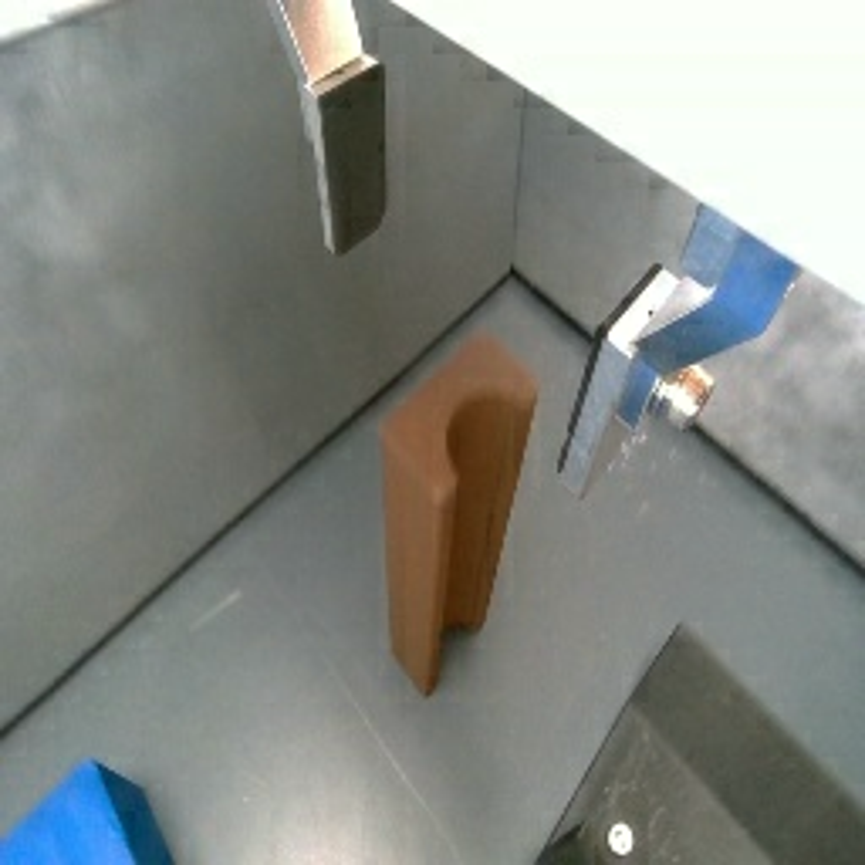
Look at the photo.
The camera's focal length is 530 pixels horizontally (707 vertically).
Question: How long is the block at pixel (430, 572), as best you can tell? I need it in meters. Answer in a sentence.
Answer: Along its longest axis, the block at pixel (430, 572) measures 0.149 m.

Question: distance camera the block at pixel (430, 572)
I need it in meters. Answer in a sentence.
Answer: The z-distance from the camera to the block at pixel (430, 572) is 0.187 m.

